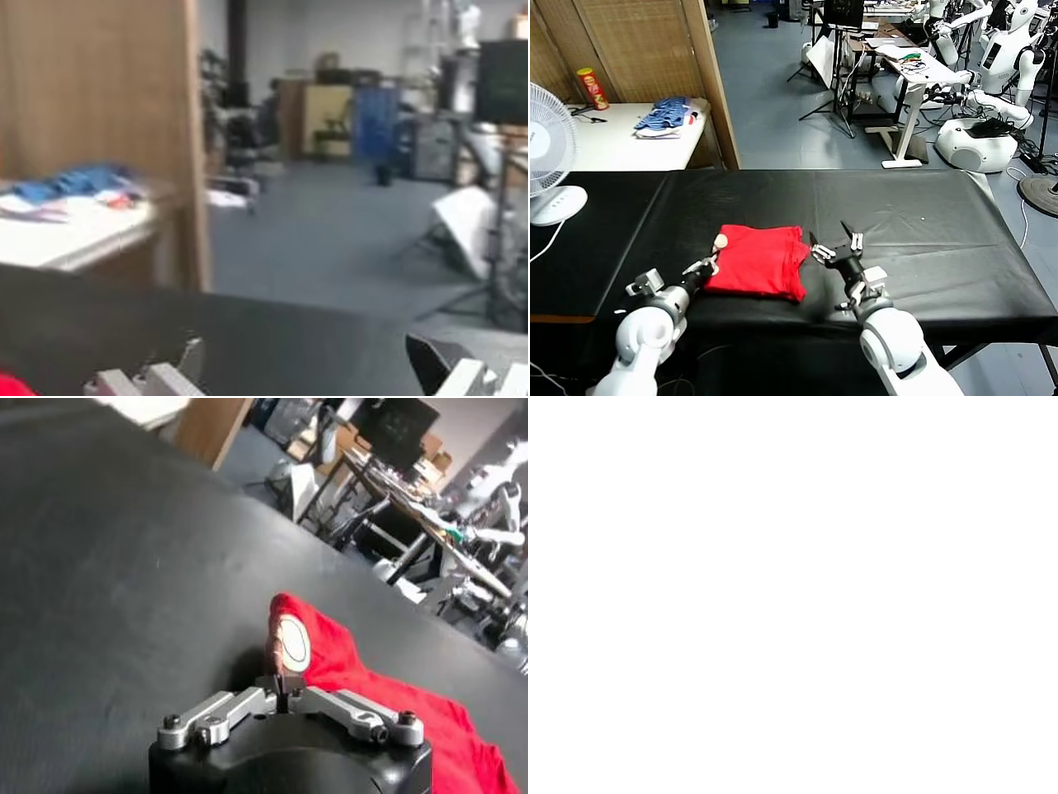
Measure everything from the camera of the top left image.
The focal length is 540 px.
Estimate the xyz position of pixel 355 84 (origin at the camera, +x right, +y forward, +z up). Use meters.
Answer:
(1.226, 7.197, 1.494)

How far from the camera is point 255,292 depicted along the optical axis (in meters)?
2.849

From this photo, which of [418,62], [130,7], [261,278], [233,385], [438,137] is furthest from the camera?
[418,62]

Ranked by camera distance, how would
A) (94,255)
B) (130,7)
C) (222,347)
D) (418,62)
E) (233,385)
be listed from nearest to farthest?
(233,385), (222,347), (94,255), (130,7), (418,62)

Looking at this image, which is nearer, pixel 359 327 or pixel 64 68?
pixel 359 327

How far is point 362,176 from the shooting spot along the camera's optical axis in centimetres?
623.7

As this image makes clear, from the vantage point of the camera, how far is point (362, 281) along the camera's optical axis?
298.5cm

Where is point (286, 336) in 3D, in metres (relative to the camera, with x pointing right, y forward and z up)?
(0.025, 0.573, -0.148)

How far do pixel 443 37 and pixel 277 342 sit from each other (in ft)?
23.248

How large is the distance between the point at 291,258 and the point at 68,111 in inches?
80.93

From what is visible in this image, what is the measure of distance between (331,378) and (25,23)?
1.426 meters

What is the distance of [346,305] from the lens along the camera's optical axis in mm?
2676

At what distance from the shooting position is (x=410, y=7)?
6.971 meters

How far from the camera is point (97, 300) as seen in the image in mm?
670

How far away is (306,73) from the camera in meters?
7.468

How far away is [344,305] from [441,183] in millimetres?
3703

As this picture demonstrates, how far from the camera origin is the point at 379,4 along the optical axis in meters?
7.086

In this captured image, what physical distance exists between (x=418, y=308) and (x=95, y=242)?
1985 mm

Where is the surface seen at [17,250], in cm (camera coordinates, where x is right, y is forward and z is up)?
(-40.6, 90.1, -8.7)

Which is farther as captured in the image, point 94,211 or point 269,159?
point 269,159

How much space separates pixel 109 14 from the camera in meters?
1.504

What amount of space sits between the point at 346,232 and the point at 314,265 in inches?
30.56
